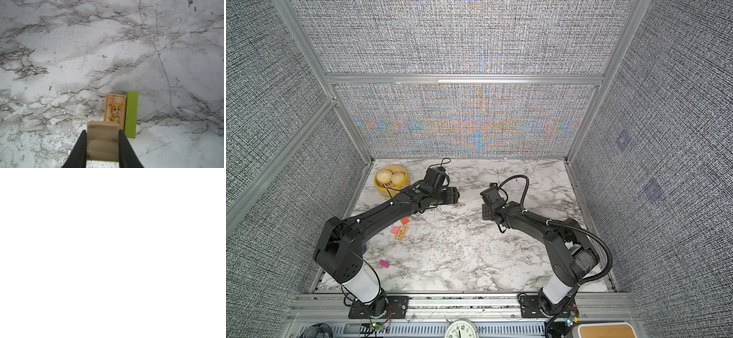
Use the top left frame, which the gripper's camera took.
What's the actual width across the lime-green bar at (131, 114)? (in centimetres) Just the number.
1.6
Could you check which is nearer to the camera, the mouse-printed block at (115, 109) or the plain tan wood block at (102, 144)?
plain tan wood block
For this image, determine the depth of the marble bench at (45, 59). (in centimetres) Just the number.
18.9
